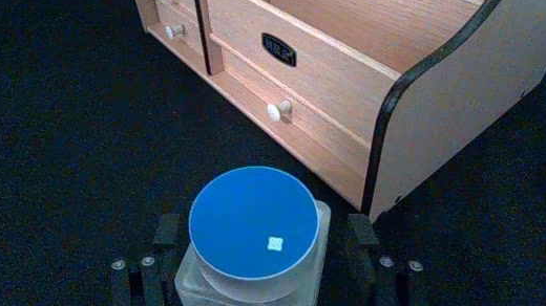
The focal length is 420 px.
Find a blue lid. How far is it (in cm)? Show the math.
Pixel: (254, 219)
Opposite edges: (189, 223), (318, 223)
Apparent span = 318 - 189 = 129 px
Physical span ≈ 5.1 cm
Distance = focal length × physical span / apparent span = 420 × 5.1 / 129 = 16.6 cm
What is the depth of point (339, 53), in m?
0.195
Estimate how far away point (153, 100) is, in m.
0.319
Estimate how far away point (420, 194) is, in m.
0.233
